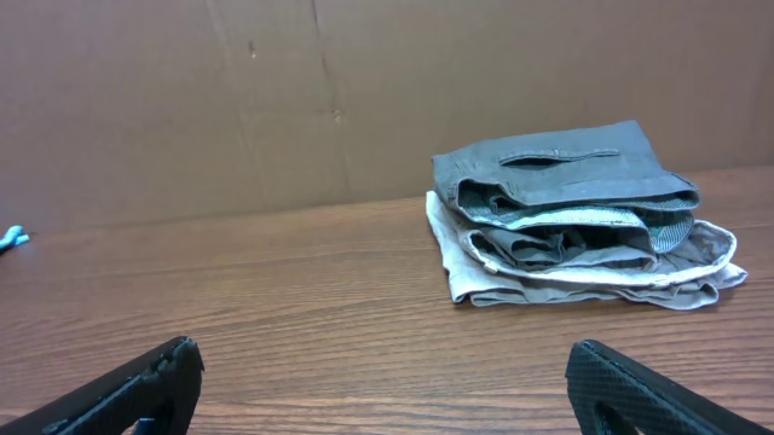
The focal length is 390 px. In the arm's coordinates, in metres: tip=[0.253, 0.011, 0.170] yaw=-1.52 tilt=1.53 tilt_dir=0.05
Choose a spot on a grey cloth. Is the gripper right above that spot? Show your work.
Grey cloth: pixel (514, 179)
Going straight down, the gripper lands: below the picture
Error right in the picture ~ 0.125 m
Error up in the picture ~ 0.315 m
Picture right, in the arm's axes = (cos(yaw), sin(yaw)) = (cos(-1.52), sin(-1.52)) = (0.051, -0.999)
Picture up, in the arm's axes = (-sin(yaw), cos(yaw)) = (0.999, 0.051)
Move = error right * picture right + error up * picture up = 0.125 * (0.051, -0.999) + 0.315 * (0.999, 0.051) = (0.321, -0.109) m
Target = tip + move = (0.253, 0.011) + (0.321, -0.109) = (0.574, -0.098) m
Length of the move = sqrt(0.321**2 + (-0.109)**2) = 0.339 m
Lined up (within 0.02 m)? 0.339 >= 0.02, so no
